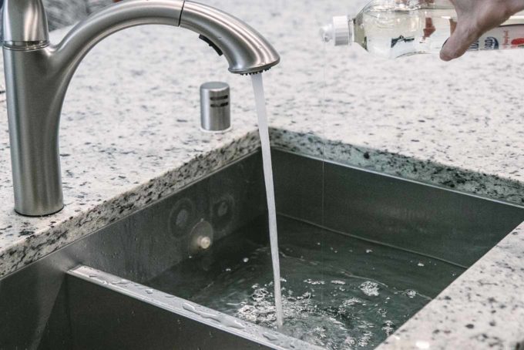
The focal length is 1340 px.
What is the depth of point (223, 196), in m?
1.834
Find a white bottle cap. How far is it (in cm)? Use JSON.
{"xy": [337, 31], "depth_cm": 159.6}
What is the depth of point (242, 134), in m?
1.846
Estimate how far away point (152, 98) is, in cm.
199.7
